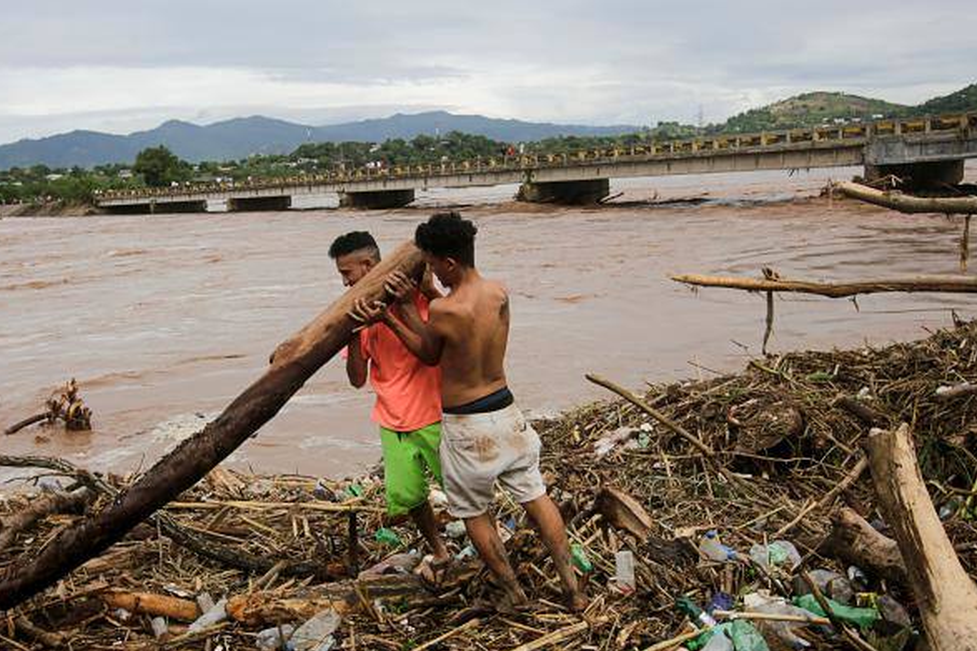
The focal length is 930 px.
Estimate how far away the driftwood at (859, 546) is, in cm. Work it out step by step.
Endpoints: (822, 542), (908, 581)
True size ~ 34.7 cm
Size in the image = sqrt((908 - 822)**2 + (581 - 542)**2) = 94 px
Depth = focal length * true size / size in the image = 930 * 34.7 / 94 = 343.3 cm
